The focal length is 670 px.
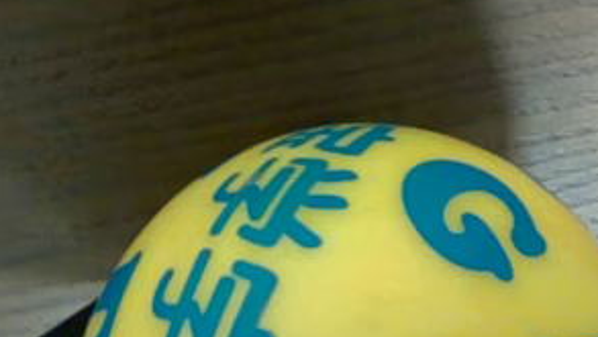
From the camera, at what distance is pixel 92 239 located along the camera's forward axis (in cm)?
10.8

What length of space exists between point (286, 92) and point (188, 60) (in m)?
0.016

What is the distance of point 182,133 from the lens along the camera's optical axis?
104 mm

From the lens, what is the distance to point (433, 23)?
0.331ft

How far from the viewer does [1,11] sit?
3.73 inches

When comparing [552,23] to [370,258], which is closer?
[370,258]

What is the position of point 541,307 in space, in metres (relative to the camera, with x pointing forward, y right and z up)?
(0.067, 0.025, -0.014)

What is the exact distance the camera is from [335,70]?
0.336 feet

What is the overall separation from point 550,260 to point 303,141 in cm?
3.1

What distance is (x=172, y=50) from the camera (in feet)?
0.325

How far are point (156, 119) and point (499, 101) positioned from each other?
55mm

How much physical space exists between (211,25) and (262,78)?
1.1 centimetres

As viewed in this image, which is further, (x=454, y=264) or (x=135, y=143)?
(x=135, y=143)

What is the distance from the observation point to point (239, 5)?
97mm

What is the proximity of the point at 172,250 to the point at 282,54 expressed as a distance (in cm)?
3.9

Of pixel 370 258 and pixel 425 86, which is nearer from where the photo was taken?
pixel 370 258

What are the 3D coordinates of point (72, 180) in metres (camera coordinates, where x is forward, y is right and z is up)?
(0.105, -0.034, -0.002)

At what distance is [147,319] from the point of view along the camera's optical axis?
0.071m

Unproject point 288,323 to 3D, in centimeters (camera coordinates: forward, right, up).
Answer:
(6.5, -0.1, -1.4)

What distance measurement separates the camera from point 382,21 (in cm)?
10.0
